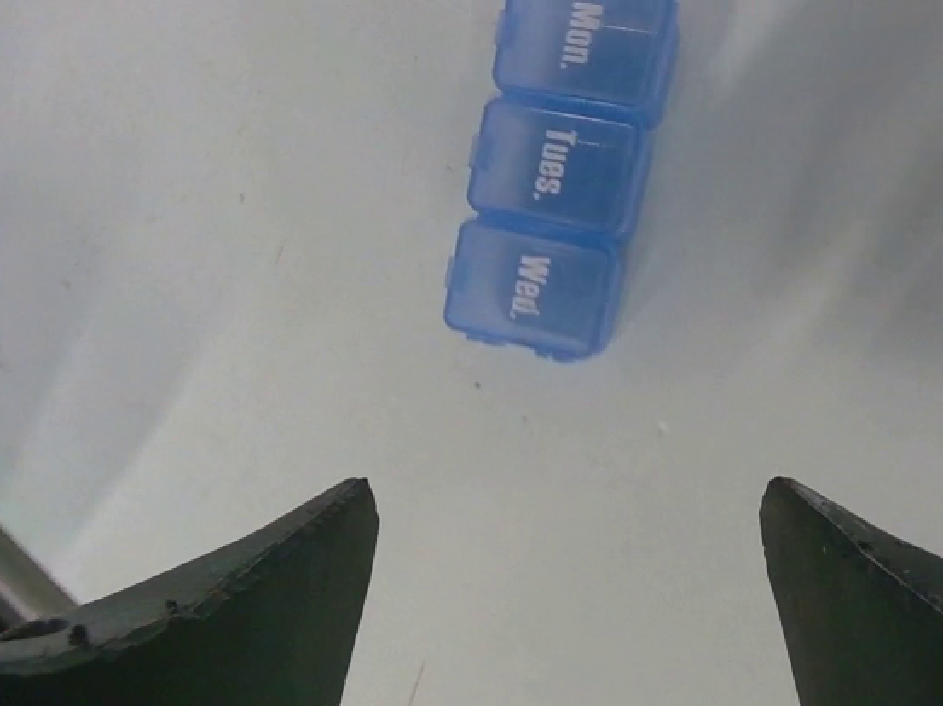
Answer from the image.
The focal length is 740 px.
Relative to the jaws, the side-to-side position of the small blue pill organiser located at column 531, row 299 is 0.9 centimeters to the left.
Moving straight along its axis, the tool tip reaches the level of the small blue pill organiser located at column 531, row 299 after 4.7 centimeters.
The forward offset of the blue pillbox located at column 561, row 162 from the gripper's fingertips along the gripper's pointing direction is 6.8 centimeters.
